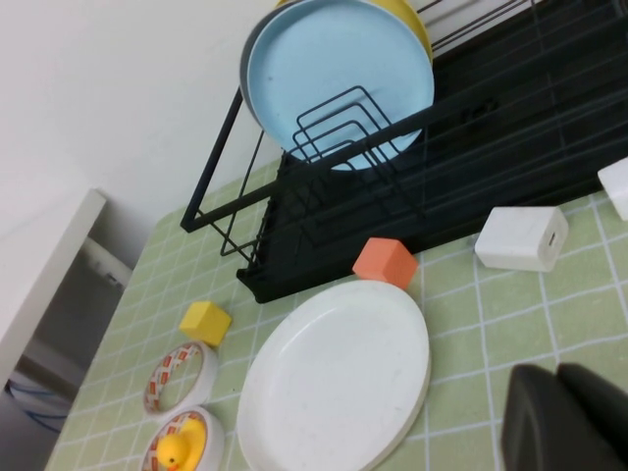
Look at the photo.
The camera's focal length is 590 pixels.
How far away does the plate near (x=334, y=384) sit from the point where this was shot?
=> Approximately 50.6 cm.
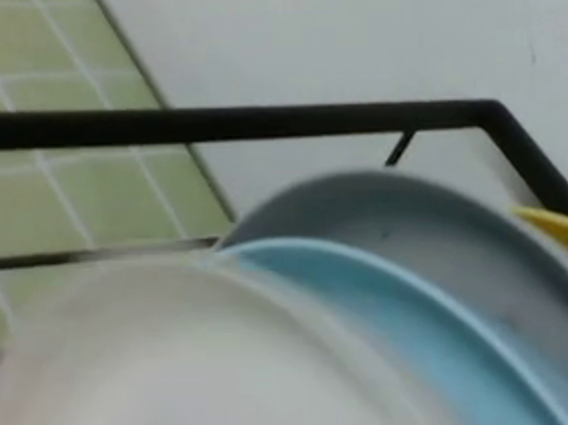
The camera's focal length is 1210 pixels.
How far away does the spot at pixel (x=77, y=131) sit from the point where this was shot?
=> Approximately 30.9 cm.
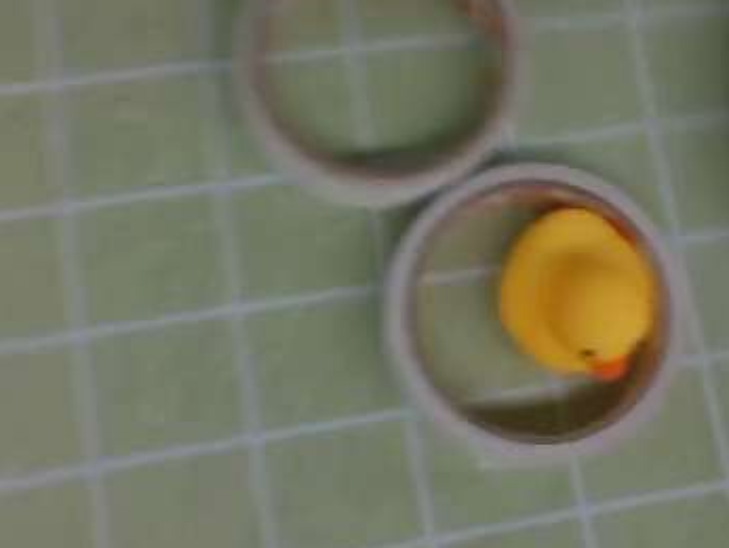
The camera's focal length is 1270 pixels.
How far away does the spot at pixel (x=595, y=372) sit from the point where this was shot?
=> Approximately 39.2 cm.
